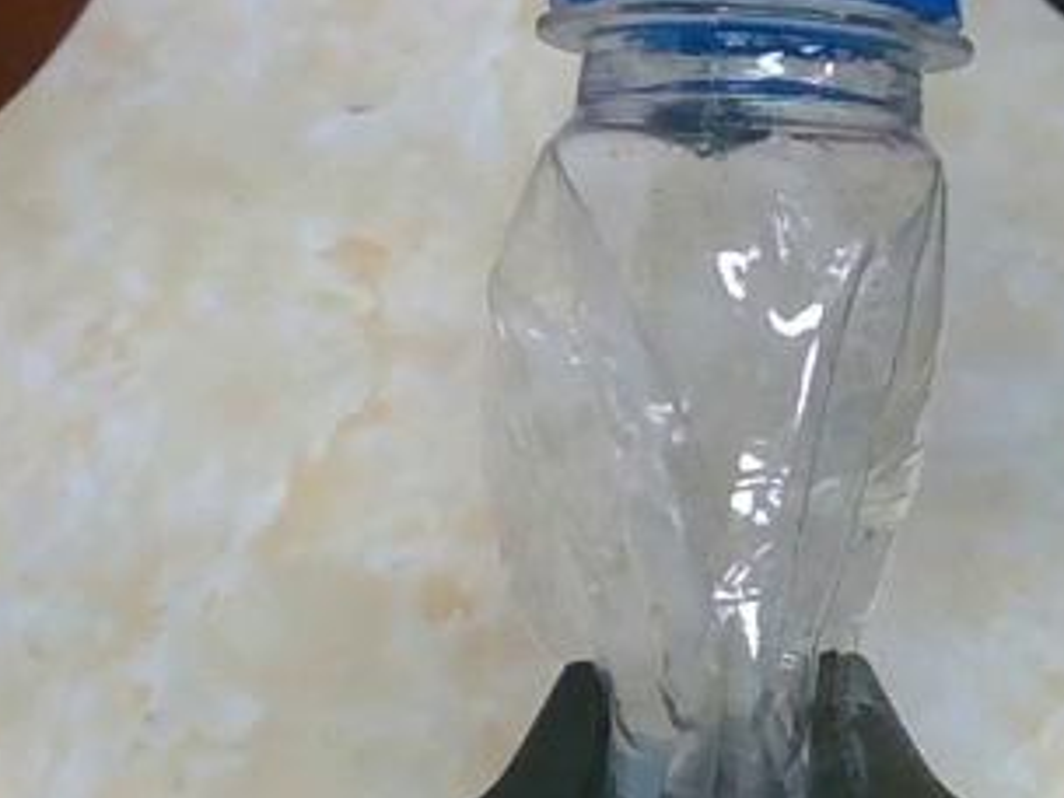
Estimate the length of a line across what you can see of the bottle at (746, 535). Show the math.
True span ≈ 3.3 cm
Edge pixels: (496, 506), (885, 552)
Apparent span = √((885 − 496)² + (552 − 506)²) = 392 px
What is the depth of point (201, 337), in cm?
41.3
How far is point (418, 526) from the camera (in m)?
0.372
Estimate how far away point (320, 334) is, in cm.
40.8
